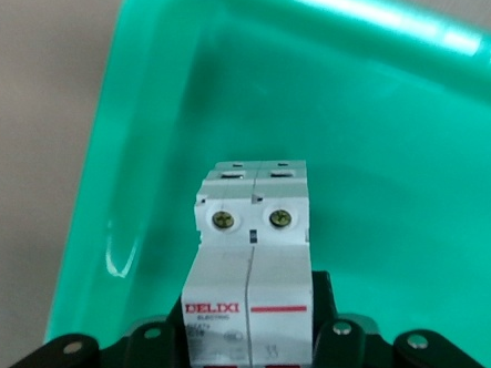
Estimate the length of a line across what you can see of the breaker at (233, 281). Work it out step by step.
Actual span: about 3.6 cm
Opposite edges: (186, 281), (310, 281)
Apparent span = 310 - 186 = 124 px
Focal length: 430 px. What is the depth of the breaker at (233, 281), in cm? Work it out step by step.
Depth = focal length * actual span / apparent span = 430 * 3.6 / 124 = 12.5 cm
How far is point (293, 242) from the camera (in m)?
0.14
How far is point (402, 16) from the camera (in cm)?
16.2
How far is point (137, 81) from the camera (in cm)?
17.2
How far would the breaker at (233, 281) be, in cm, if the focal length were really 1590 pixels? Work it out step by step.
Depth = focal length * actual span / apparent span = 1590 * 3.6 / 124 = 46.2 cm
